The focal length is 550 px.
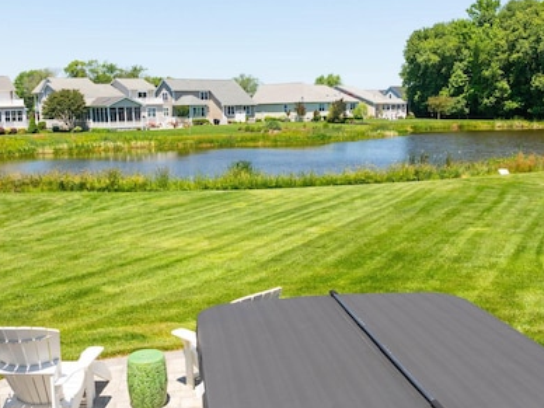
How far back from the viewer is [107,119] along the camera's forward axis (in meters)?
70.3

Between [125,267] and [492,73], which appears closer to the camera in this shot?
[125,267]

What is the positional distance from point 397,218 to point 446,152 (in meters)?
30.4

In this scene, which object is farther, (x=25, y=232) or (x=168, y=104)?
(x=168, y=104)

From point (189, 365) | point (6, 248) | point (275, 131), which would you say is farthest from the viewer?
point (275, 131)

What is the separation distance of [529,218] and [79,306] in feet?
38.5

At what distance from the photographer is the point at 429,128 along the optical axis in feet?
233

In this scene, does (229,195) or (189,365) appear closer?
(189,365)

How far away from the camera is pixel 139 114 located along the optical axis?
242 feet

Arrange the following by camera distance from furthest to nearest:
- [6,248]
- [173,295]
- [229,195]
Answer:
[229,195] > [6,248] > [173,295]

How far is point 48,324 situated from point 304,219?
28.2ft

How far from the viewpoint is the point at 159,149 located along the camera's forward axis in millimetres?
50666

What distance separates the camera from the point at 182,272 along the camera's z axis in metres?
11.0

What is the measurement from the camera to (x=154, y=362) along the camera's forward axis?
601 cm

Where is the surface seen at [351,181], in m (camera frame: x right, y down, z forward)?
(3.41, -0.98, 24.23)

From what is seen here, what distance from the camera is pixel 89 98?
233 ft

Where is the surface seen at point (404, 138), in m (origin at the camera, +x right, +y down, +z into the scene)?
(14.04, -7.04, 59.61)

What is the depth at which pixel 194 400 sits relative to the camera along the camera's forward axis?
6412mm

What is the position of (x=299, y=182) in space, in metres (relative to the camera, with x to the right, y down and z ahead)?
(1.15, -0.91, 23.84)

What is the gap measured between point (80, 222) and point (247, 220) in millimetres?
4781

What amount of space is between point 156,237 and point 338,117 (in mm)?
66888

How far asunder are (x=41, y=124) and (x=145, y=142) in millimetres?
20585

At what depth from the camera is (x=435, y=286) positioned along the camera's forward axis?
10.2 metres
